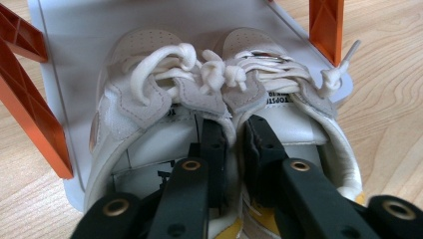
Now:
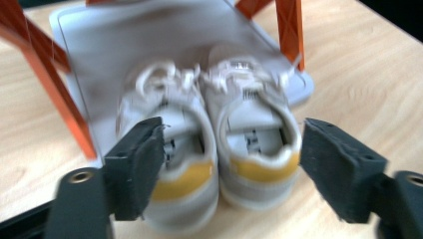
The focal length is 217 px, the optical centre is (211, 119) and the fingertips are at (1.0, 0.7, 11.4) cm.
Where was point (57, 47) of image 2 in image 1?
[29, 27]
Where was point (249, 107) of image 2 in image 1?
[278, 113]
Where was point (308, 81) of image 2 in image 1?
[345, 78]
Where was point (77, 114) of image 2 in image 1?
[49, 117]
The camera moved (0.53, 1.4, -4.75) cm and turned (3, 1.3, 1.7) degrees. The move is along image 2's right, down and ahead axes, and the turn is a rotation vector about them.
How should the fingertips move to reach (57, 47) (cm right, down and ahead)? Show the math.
Same point in image 1: (29, 27)
Lens distortion: small
With the camera's turn undone = (29, 27) rotated by (-3, -1.3, -1.7) degrees = (22, 44)
Shift in x = 22 - 57 = -35 px
Pixels from centre = 22 - 211 = -189 px
Depth = (focal length · move right - pixels from centre · move ahead) / shift = (217 · 0.53 - (-189) · (-4.75)) / (-35) = (115.01 - 897.75) / (-35) = -782.74 / (-35) = 22.4 cm
Right of the camera ≈ -16.1 cm
Down from the camera ≈ -7.6 cm
From the fingertips = (right, down, depth) - fingertips = (-16.1, -7.6, 22.4) - (1.0, 0.7, 11.4) = (-17.1, -8.3, 11.0) cm
Would the fingertips close on that exact spot? no
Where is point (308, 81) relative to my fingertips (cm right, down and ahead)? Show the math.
Same point in image 1: (345, 78)
Lens distortion: small
With the camera's turn undone = (345, 78) rotated by (-3, -1.3, -1.7) degrees = (336, 86)
Shift in x = 336 - 308 = 28 px
Pixels from centre = 336 - 211 = 125 px
Depth = (focal length · move right - pixels from centre · move ahead) / shift = (217 · 0.53 - 125 · (-4.75)) / 28 = (115.01 - (-593.75)) / 28 = 708.76 / 28 = 25.3 cm
Right of the camera = (x - centre x) · depth / focal length = (308 - 211) · 25.3 / 217 = 11.3 cm
Down from the camera = (y - centre y) · depth / focal length = (81 - 119) · 25.3 / 217 = -4.4 cm
From the fingertips = (right, down, depth) - fingertips = (11.3, -4.4, 25.3) - (1.0, 0.7, 11.4) = (10.3, -5.1, 13.9) cm
Would the fingertips close on that exact spot? no
